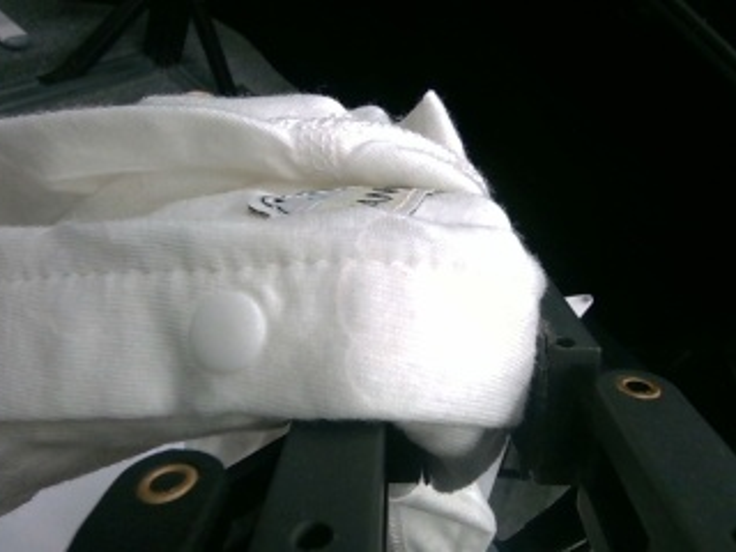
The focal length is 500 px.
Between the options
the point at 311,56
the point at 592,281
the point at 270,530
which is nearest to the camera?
the point at 270,530

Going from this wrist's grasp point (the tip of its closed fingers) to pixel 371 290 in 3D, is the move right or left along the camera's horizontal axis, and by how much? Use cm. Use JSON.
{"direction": "left", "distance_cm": 2.0}

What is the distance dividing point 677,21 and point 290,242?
4.013 ft

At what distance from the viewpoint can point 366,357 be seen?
2.63 inches

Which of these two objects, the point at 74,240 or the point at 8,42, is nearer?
the point at 74,240

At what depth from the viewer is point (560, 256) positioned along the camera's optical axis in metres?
1.40

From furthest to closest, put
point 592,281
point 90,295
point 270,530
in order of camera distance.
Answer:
point 592,281 > point 90,295 > point 270,530

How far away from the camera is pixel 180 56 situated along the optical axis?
1.66 meters

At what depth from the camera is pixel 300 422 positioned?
2.71 inches

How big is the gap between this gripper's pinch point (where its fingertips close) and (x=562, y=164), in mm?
1288

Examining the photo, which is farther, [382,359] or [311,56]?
[311,56]

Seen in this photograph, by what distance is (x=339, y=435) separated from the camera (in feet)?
0.21

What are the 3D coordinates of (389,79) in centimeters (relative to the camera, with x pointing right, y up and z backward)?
(6.5, 56.2, -142.6)

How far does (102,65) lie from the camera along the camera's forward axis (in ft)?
5.09

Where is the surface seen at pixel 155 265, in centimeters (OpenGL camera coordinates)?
(-3.0, 0.1, -7.3)

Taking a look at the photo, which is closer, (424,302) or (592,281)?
(424,302)

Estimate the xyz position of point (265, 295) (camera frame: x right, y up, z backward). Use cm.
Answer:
(-1.4, -0.3, -7.1)

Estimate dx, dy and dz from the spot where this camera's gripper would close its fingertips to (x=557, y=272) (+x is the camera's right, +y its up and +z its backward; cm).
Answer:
(53.8, 1.8, -131.0)

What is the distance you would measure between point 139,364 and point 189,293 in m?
0.01

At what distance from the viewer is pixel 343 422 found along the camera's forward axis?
68mm

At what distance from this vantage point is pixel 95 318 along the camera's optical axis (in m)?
0.07

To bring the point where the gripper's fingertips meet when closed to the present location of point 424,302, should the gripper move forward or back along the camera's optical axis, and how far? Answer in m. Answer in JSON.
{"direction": "back", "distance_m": 0.042}

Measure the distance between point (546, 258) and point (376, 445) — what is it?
1.46 metres

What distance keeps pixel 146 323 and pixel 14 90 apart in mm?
1643

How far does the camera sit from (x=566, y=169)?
4.154ft

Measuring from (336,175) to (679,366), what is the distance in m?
1.40

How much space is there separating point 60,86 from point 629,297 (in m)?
1.68
